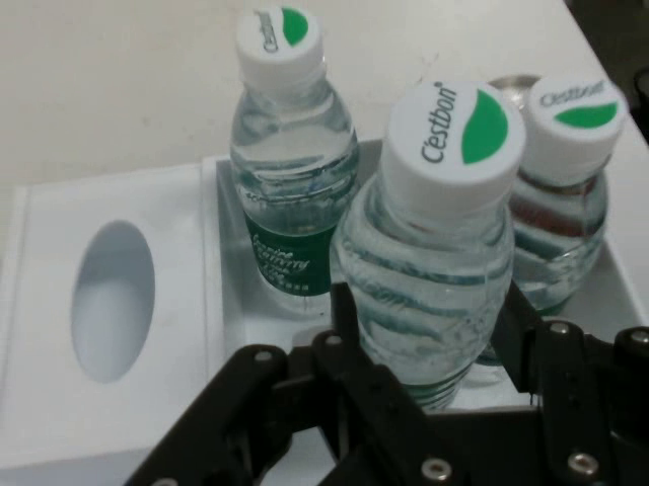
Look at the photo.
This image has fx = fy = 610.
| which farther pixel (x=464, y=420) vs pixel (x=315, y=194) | pixel (x=315, y=194) |
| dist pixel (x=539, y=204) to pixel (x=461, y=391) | 156 millimeters |
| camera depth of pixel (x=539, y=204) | 219 millimeters |
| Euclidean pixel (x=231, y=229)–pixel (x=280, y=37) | 169 millimeters |
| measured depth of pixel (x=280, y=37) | 220 millimeters |
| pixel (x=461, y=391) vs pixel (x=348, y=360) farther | pixel (x=461, y=391) |
